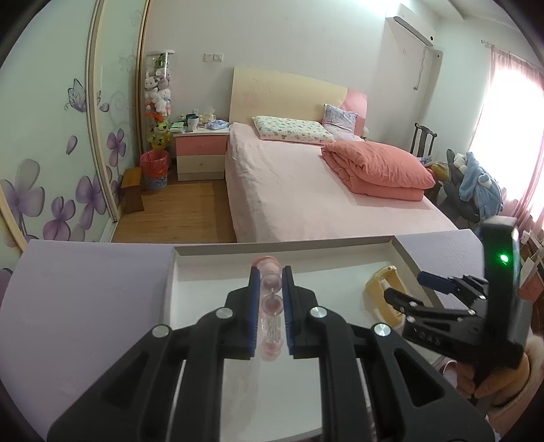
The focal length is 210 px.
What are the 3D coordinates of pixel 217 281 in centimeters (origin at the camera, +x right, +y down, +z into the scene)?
(-6.1, 6.7, 22.7)

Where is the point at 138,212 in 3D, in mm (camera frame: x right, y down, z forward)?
(-990, -71, 1324)

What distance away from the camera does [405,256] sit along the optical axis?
277mm

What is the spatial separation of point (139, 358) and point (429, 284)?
0.283m

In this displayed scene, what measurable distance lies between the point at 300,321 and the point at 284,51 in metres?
2.150

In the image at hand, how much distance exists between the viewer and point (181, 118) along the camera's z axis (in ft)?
5.396

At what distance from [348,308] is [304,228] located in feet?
1.965

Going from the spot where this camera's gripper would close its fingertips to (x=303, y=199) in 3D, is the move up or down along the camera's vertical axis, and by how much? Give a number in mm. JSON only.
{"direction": "up", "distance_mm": 145}

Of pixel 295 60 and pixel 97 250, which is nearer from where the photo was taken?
pixel 97 250

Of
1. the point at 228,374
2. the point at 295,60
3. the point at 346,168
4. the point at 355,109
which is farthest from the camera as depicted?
the point at 355,109

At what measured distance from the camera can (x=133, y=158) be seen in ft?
4.959

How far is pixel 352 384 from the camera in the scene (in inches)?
1.59

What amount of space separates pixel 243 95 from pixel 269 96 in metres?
0.247

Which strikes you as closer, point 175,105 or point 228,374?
point 228,374

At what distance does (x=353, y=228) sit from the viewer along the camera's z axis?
0.874 meters

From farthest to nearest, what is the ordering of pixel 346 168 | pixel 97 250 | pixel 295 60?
pixel 295 60
pixel 346 168
pixel 97 250

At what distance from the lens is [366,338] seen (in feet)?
0.209

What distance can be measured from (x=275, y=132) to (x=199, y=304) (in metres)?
1.524

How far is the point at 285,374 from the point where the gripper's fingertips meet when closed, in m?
0.112

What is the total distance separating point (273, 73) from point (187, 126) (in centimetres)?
91.0

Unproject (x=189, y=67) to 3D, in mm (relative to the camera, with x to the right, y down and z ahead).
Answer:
(-724, -1374, 1368)

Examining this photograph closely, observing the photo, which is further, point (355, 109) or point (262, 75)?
point (355, 109)

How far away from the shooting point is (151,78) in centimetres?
117.1

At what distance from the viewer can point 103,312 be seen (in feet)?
0.523

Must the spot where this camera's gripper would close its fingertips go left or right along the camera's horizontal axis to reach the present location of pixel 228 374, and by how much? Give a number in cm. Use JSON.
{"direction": "left", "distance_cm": 3.8}

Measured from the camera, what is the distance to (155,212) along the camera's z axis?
1.362 meters

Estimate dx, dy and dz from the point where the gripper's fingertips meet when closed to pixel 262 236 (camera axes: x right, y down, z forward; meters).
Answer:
(-0.032, 0.018, 0.668)
